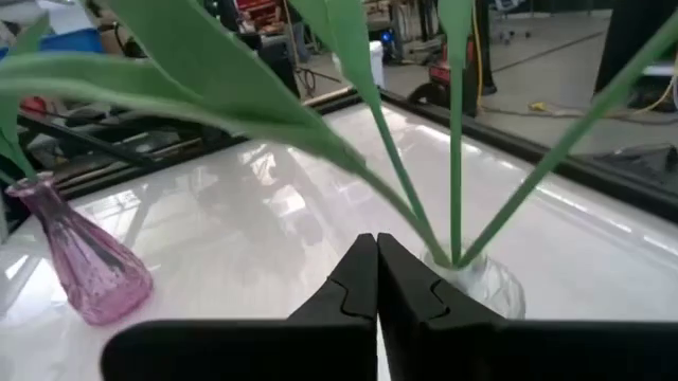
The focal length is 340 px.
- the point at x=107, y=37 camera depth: 214.7 cm.
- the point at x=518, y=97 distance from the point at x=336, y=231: 307.3 cm.
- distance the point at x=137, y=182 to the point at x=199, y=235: 32.1 cm.
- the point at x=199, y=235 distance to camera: 43.6 cm.
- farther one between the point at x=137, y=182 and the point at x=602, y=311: The point at x=137, y=182.
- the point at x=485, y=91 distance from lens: 318.5 cm.
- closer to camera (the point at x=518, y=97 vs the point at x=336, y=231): The point at x=336, y=231.
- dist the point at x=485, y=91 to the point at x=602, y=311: 333.5 cm.
